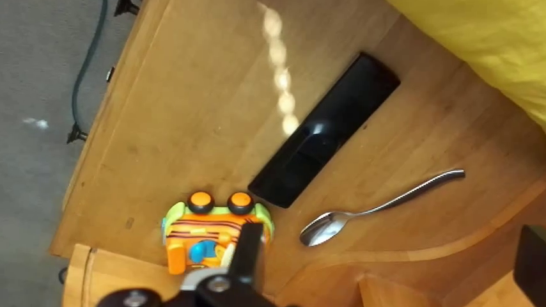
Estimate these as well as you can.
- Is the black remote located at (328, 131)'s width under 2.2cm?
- no
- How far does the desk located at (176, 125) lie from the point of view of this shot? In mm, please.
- 459mm, roughly.
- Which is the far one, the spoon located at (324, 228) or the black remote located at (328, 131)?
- The spoon is more distant.
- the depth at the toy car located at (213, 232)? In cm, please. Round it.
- 50cm, roughly.
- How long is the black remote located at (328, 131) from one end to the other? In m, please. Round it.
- Roughly 0.19m.
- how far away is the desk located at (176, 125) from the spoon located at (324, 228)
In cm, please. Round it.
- I'd say 21cm.
